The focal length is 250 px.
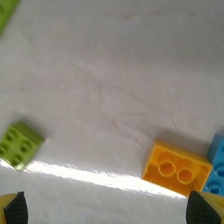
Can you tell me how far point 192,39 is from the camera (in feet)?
0.69

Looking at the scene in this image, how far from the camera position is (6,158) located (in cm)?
22.3

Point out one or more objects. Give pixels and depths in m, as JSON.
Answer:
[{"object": "orange-yellow plastic brick", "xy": [177, 169], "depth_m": 0.206}]

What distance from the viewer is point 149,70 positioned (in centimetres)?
21.7

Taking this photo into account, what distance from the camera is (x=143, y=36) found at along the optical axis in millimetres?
213

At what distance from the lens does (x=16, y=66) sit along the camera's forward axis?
9.01 inches

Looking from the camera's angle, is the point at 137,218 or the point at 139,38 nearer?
the point at 139,38

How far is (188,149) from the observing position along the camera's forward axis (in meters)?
0.22

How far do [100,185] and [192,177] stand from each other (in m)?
0.08

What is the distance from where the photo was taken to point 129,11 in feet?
0.69

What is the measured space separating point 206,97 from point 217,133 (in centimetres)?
3.2

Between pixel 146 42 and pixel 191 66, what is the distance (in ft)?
0.14

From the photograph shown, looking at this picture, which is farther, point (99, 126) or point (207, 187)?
point (99, 126)

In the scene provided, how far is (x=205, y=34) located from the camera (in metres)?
0.21

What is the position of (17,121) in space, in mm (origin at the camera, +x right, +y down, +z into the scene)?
(-90, 9, 236)

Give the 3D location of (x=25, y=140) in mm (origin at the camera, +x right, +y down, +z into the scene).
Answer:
(-76, 25, 219)

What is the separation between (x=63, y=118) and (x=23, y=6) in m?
0.11
